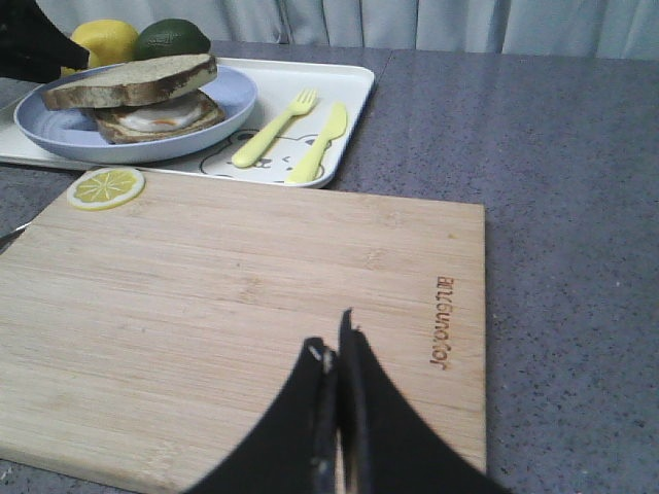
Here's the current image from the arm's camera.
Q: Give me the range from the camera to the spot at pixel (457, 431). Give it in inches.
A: 9.4 in
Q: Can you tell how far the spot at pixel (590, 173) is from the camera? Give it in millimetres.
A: 438 mm
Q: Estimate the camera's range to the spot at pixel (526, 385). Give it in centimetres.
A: 27.6 cm
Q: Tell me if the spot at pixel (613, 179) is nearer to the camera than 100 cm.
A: Yes
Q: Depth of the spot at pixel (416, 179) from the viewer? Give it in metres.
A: 0.438 m
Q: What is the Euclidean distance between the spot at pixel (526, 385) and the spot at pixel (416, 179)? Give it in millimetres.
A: 210 mm
